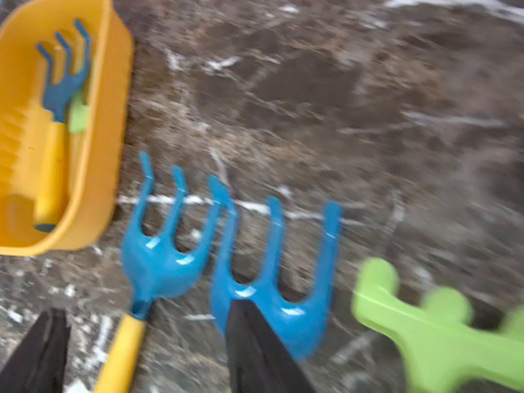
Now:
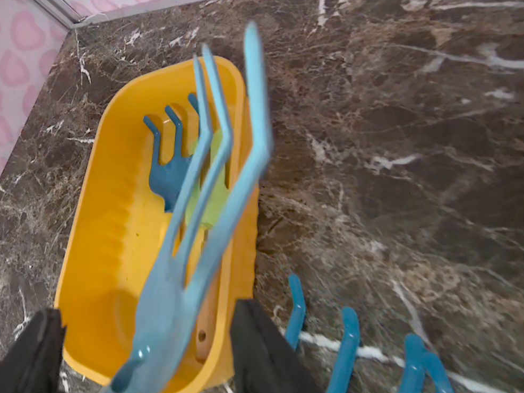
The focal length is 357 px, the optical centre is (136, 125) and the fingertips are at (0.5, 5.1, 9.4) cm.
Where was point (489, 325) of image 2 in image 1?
[263, 166]
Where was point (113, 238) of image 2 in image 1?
[8, 151]
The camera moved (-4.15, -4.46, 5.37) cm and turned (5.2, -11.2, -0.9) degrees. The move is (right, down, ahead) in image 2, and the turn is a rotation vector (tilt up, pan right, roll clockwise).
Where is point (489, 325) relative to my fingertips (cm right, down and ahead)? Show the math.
Match in image 1: (263, 166)
Lens distortion: small
Corrected for the turn = (263, 166) rotated by (-5.2, 11.2, 0.9) degrees = (351, 208)
Disparity in x = 351 - 489 = -138 px
Pixels from centre = 351 - 136 = 215 px
Depth = (focal length * move right - pixels from centre * move ahead) / disparity = (357 * (-4.15) - 215 * 5.37) / (-138) = (-1481.55 - 1154.55) / (-138) = -2636.1 / (-138) = 19.1 cm
Right of the camera: about 19.0 cm
Down from the camera: about 10.0 cm
Offset = (right, down, depth) - fingertips = (19.0, 10.0, 19.1) - (0.5, 5.1, 9.4) = (18.5, 4.9, 9.7) cm
If I closed now, would that point be between the fingertips? no
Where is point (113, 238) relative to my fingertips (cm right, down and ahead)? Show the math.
Match in image 1: (8, 151)
Lens distortion: small, but non-square pixels can throw off triangulation
Depth: about 35.4 cm
Right of the camera: about -2.3 cm
Down from the camera: about 10.5 cm
Offset = (right, down, depth) - fingertips = (-2.3, 10.5, 35.4) - (0.5, 5.1, 9.4) = (-2.8, 5.4, 26.0) cm
If I closed now, would that point be between the fingertips? no
